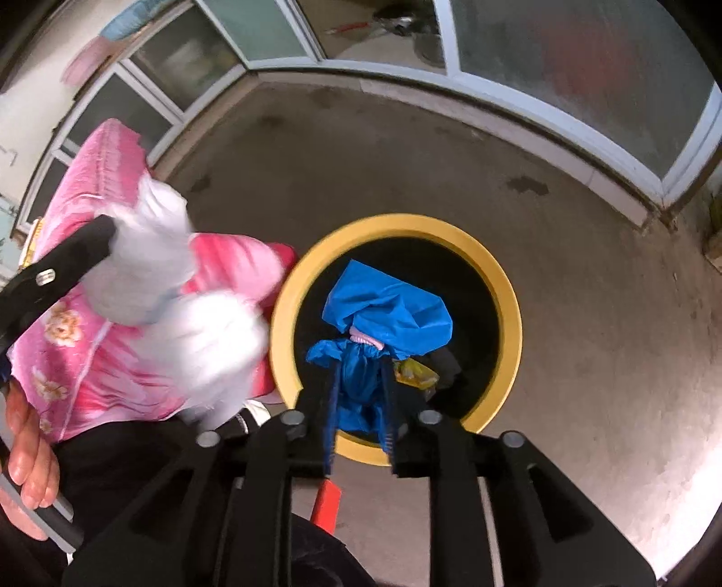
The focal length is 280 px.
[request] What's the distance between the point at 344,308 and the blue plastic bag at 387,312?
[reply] 21mm
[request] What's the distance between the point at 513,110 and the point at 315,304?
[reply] 606mm
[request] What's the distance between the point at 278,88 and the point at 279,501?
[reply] 1487mm
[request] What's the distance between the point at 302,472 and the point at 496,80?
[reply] 738mm
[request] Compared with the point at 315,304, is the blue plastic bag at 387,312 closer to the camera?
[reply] yes
